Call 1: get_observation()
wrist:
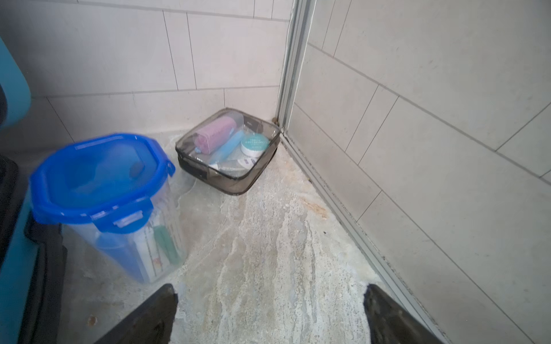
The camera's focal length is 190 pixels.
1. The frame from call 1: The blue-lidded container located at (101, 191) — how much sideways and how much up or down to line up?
Left 11.6 cm and up 2.2 cm.
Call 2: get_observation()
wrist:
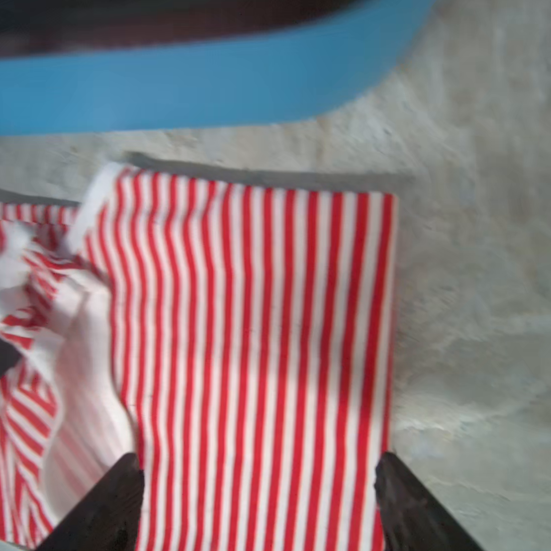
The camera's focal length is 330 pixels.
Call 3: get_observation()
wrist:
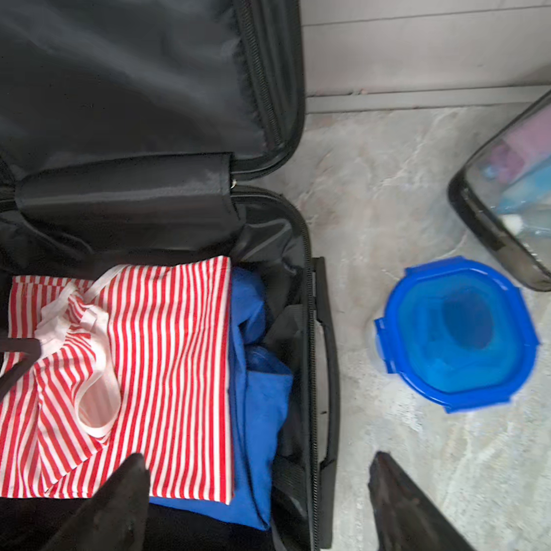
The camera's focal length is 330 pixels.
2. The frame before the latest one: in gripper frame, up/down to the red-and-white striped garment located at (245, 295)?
Up 0.9 cm.
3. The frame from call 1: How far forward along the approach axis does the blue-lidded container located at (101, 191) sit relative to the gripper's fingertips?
6.1 cm.
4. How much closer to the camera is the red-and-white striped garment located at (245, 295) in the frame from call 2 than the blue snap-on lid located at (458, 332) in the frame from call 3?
5.4 cm.
